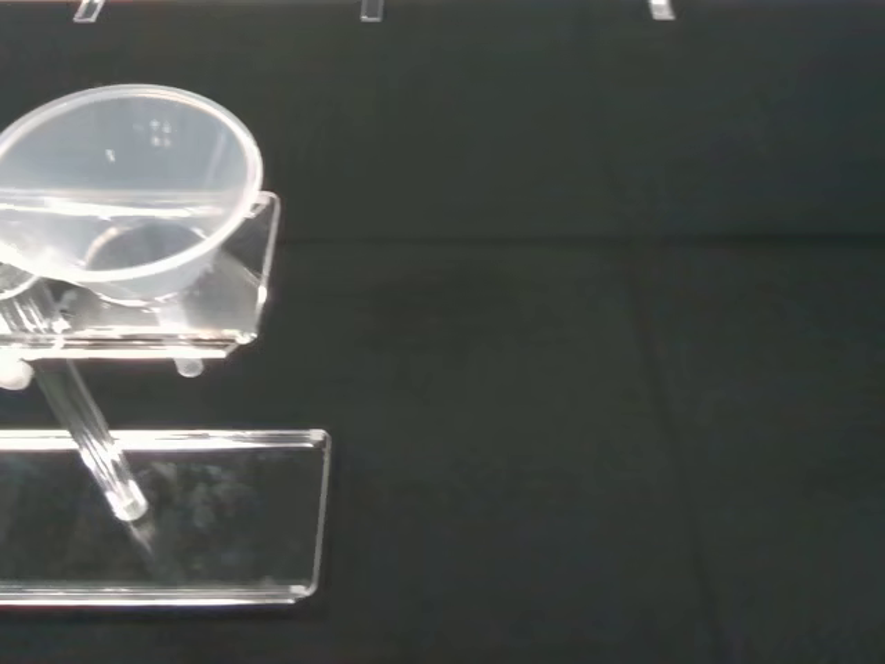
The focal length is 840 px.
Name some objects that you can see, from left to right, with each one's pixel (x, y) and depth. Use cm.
1. clear acrylic stand: [90, 513], 44.5 cm
2. clear plastic cup: [125, 194], 31.7 cm

